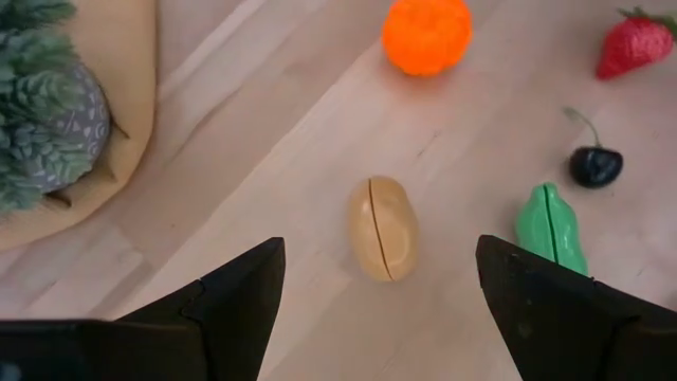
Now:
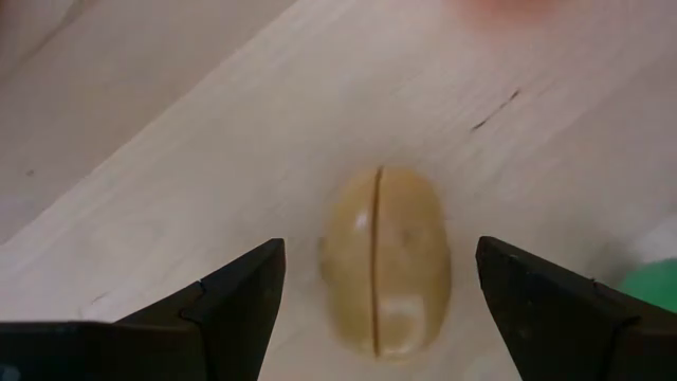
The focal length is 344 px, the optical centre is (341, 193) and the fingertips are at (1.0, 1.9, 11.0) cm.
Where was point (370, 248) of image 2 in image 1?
[372, 217]
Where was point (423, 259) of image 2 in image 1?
[399, 212]
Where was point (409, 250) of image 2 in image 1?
[390, 208]
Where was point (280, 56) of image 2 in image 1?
[308, 135]
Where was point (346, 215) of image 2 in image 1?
[357, 205]
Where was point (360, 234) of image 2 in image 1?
[366, 212]
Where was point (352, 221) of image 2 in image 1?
[360, 208]
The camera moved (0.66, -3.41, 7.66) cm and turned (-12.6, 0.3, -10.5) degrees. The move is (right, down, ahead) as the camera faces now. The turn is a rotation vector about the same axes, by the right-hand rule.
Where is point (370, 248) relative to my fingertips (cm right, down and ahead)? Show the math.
In image 1: (372, 217)
Lens distortion: small
With the camera's turn undone = (372, 217) rotated by (12.6, -0.3, 10.5) degrees = (372, 147)
Disparity in y = 147 - 248 = -101 px
Pixels from centre = 147 - 193 = -46 px
Depth = (focal length · move down - pixels from centre · move ahead) / disparity = (344 · (-3.41) - (-46) · 7.66) / (-101) = (-1173.04 - (-352.36)) / (-101) = -820.68 / (-101) = 8.1 cm
Right of the camera = (x - centre x) · depth / focal length = (370 - 341) · 8.1 / 344 = 0.7 cm
Down from the camera = (y - centre y) · depth / focal length = (248 - 193) · 8.1 / 344 = 1.3 cm
Offset = (right, down, depth) - fingertips = (0.7, 1.3, 8.1) - (1.0, 1.9, 11.0) = (-0.3, -0.6, -2.9) cm
Between the fingers? maybe
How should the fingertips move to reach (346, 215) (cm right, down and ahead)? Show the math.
In image 1: (357, 205)
Lens distortion: small
With the camera's turn undone = (357, 205) rotated by (12.6, -0.3, 10.5) degrees = (360, 132)
Disparity in y = 132 - 215 = -83 px
Pixels from centre = 132 - 193 = -61 px
Depth = (focal length · move down - pixels from centre · move ahead) / disparity = (344 · (-3.41) - (-61) · 7.66) / (-83) = (-1173.04 - (-467.26)) / (-83) = -705.78 / (-83) = 8.5 cm
Right of the camera = (x - centre x) · depth / focal length = (346 - 341) · 8.5 / 344 = 0.1 cm
Down from the camera = (y - centre y) · depth / focal length = (215 - 193) · 8.5 / 344 = 0.5 cm
Offset = (right, down, depth) - fingertips = (0.1, 0.5, 8.5) - (1.0, 1.9, 11.0) = (-0.9, -1.4, -2.5) cm
Between the fingers? no
